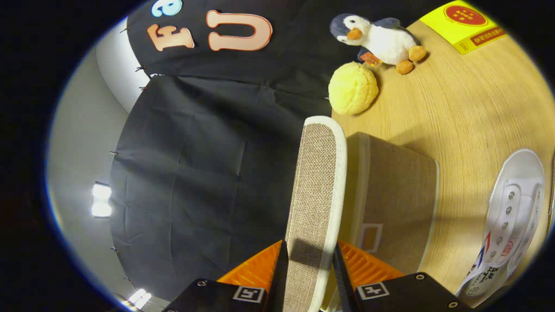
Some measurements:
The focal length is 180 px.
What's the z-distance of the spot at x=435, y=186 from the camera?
7.7 inches, roughly.
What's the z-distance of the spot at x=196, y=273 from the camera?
27.2 inches, roughly.
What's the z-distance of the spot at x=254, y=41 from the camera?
25.2 inches, roughly.
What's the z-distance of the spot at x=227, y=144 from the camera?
33.5 inches, roughly.
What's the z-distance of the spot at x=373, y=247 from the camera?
6.0 inches, roughly.
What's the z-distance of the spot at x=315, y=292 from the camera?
4.2 inches, roughly.
